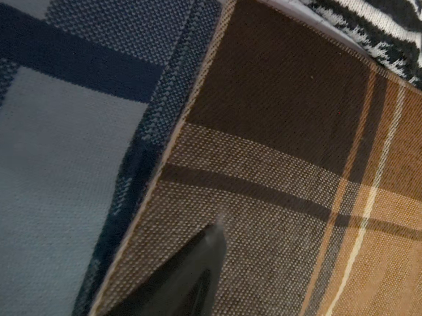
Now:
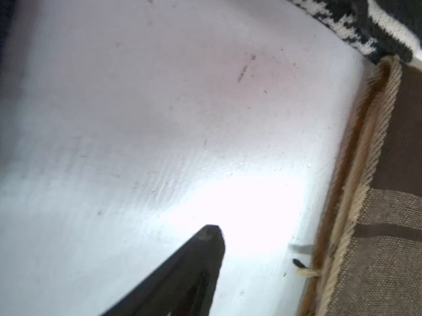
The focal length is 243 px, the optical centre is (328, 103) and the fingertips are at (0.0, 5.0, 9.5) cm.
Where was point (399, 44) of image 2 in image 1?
out of view
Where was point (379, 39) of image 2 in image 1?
[420, 79]
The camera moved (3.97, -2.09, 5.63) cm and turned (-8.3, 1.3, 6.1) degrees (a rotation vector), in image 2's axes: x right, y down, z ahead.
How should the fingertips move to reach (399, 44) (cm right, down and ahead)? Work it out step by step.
Match in image 1: out of view, so can't triangulate
Depth: about 15.0 cm
Right of the camera: about 4.4 cm
Down from the camera: about -3.4 cm
Offset = (right, down, depth) - fingertips = (4.4, -3.4, 15.0) - (0.0, 5.0, 9.5) = (4.4, -8.4, 5.5) cm
Would the fingertips close on that exact spot? no
